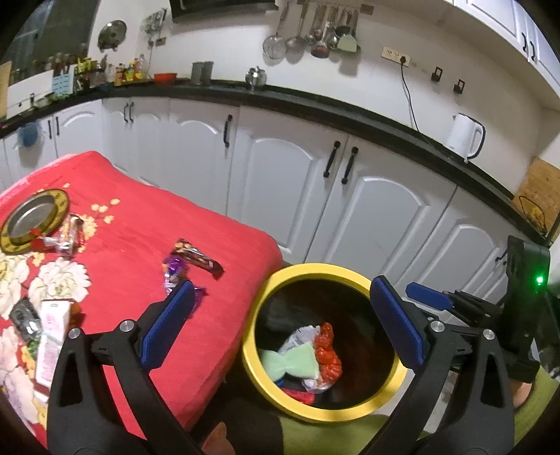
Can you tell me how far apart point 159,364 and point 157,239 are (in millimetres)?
247

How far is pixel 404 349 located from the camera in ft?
0.214

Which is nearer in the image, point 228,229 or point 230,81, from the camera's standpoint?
point 228,229

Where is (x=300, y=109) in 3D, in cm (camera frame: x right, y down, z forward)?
(6.4, -34.9, 59.7)

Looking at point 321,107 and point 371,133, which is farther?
point 321,107

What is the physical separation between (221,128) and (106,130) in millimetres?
1129

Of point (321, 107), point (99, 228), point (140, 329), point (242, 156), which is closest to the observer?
point (140, 329)

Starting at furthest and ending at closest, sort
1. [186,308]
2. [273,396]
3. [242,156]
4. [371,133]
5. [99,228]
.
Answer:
[242,156] > [371,133] > [99,228] > [273,396] > [186,308]

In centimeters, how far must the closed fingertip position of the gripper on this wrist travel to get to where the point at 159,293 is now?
16.5

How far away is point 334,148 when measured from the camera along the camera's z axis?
0.625 m

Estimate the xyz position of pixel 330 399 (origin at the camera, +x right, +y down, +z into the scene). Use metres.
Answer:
(0.117, 0.406, 0.363)

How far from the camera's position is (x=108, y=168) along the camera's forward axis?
392mm

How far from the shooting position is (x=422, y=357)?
0.173 ft

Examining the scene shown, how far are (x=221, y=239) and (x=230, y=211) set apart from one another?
65.6 centimetres

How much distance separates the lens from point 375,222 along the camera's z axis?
694 mm

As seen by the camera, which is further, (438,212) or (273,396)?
(438,212)

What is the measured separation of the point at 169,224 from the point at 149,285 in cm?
11.3

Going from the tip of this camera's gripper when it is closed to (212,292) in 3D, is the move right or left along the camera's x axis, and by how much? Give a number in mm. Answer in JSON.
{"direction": "left", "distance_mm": 78}

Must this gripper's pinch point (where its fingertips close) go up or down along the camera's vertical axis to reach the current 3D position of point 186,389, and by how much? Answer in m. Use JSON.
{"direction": "down", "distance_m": 0.119}

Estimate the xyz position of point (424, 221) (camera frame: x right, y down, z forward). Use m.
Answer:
(0.488, -0.006, 0.611)

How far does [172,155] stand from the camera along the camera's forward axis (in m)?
0.921

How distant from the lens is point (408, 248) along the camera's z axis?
2.243 feet

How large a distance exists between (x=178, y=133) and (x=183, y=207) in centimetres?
70.1

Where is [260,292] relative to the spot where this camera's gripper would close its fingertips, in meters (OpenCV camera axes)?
(-0.029, 0.070, 0.181)

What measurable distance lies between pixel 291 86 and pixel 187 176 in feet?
2.531

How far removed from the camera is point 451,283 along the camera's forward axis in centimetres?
65.7

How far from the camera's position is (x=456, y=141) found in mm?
692
